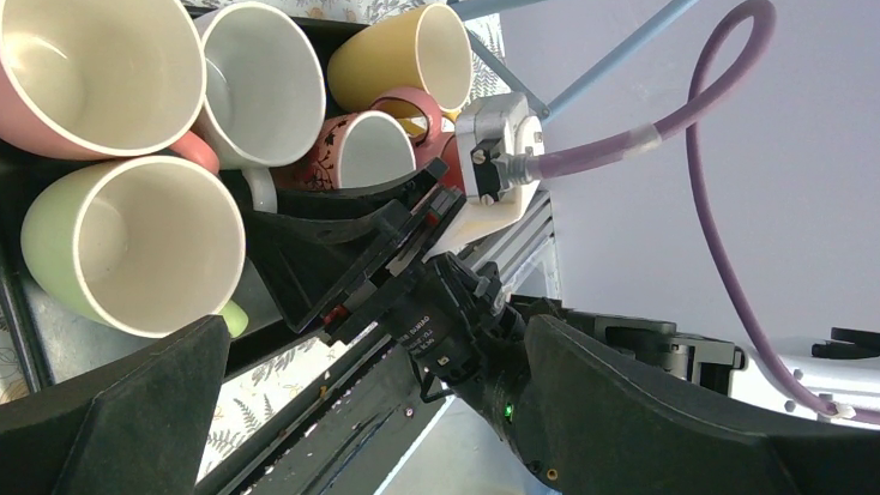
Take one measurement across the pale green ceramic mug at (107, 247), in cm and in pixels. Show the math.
Physical span ≈ 10.0 cm
Edge pixels: (23, 250), (243, 244)
Apparent span = sqrt((243 - 23)^2 + (250 - 244)^2) = 220 px
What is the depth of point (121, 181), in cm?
25.7
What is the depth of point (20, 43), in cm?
26.1
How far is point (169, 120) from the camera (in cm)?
23.8
